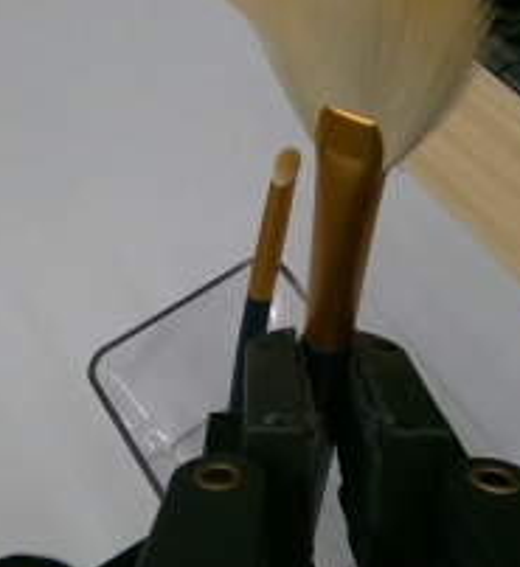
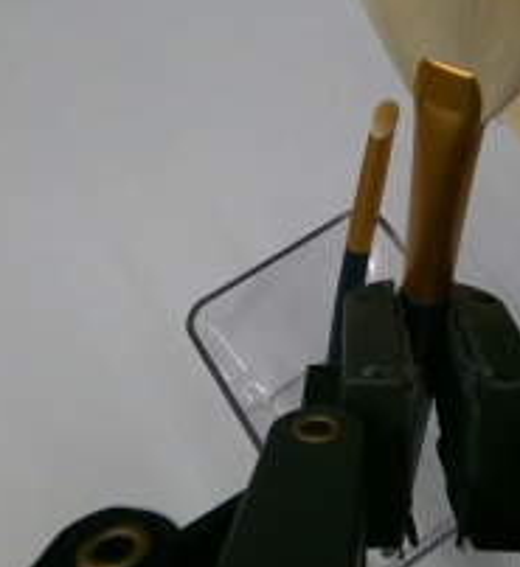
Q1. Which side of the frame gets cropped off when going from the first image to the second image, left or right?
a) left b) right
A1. b

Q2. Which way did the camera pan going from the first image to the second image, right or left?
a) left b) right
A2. a

